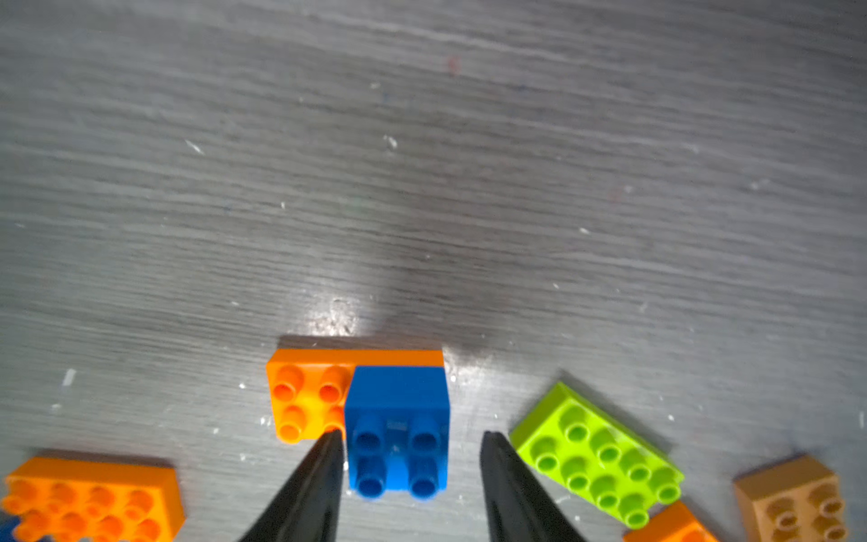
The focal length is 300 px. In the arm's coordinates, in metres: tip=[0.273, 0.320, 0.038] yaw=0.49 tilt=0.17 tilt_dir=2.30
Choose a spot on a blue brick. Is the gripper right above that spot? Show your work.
Blue brick: at (398, 422)
Where the gripper would land: (423, 445)
Offset right in the picture ≈ -0.007 m
Offset up in the picture ≈ 0.012 m
Picture right, in the arm's axes = (cos(yaw), sin(yaw)) = (cos(0.49), sin(0.49)) = (0.882, 0.471)
Picture up, in the arm's axes = (-sin(yaw), cos(yaw)) = (-0.471, 0.882)
Move = offset right · picture right + offset up · picture up = -0.007 · (0.882, 0.471) + 0.012 · (-0.471, 0.882) = (-0.012, 0.007) m
New position = tip + move = (0.273, 0.320) + (-0.012, 0.007) = (0.261, 0.327) m
Length of the move = √((-0.012)² + 0.007²) = 0.014 m
Lined up (within 0.02 m)? 0.014 < 0.02, so yes
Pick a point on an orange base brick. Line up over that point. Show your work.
Orange base brick: at (305, 399)
Where the gripper would land: (423, 445)
Offset right in the picture ≈ -0.043 m
Offset up in the picture ≈ 0.002 m
Picture right, in the arm's axes = (cos(yaw), sin(yaw)) = (cos(0.49), sin(0.49)) = (0.882, 0.471)
Picture up, in the arm's axes = (-sin(yaw), cos(yaw)) = (-0.471, 0.882)
Move = offset right · picture right + offset up · picture up = -0.043 · (0.882, 0.471) + 0.002 · (-0.471, 0.882) = (-0.039, -0.018) m
New position = tip + move = (0.273, 0.320) + (-0.039, -0.018) = (0.234, 0.302) m
Length of the move = √((-0.039)² + (-0.018)²) = 0.043 m
Lined up already (within 0.02 m)? 0.043 ≥ 0.02, so no
